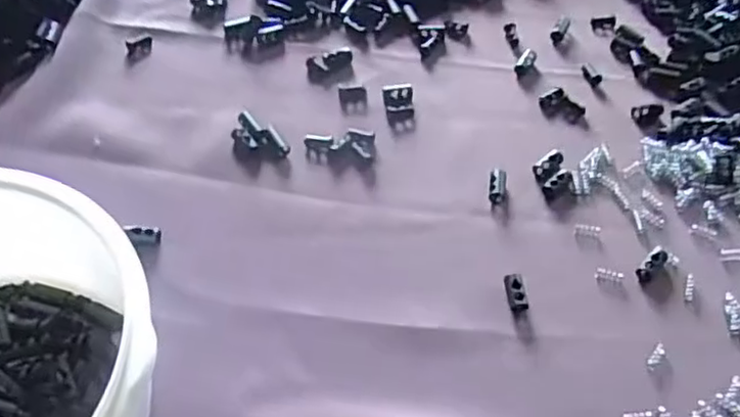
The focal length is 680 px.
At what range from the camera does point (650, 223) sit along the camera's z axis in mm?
371

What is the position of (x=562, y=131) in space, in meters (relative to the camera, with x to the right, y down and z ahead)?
(0.115, -0.046, 0.408)

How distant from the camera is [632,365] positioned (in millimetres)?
322

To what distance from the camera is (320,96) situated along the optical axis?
0.414 m

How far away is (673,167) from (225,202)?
25.2 cm

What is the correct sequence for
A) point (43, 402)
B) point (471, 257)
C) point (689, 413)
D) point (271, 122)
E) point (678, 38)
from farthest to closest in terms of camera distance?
point (678, 38) > point (271, 122) > point (471, 257) > point (689, 413) > point (43, 402)

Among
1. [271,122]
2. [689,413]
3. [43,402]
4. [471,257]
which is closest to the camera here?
[43,402]

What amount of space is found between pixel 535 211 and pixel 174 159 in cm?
20.1

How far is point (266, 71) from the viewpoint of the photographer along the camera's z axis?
1.398 feet

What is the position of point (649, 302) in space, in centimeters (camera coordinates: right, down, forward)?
(14.0, 4.7, 34.2)

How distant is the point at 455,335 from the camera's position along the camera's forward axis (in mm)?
325

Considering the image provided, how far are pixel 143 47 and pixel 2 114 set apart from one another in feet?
0.301

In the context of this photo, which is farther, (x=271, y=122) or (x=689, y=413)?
(x=271, y=122)

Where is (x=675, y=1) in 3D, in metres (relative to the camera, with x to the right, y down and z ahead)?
(0.210, -0.143, 0.472)

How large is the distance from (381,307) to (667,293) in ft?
0.476

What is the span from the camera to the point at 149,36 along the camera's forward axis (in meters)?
0.436

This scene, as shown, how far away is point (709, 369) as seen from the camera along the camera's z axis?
322 mm

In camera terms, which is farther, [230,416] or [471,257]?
[471,257]

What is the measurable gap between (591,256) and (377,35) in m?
0.198

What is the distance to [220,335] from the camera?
31.9 cm

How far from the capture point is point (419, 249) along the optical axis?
13.94 inches

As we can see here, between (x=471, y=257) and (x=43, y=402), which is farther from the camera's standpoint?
(x=471, y=257)

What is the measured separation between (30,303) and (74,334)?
3.0 cm
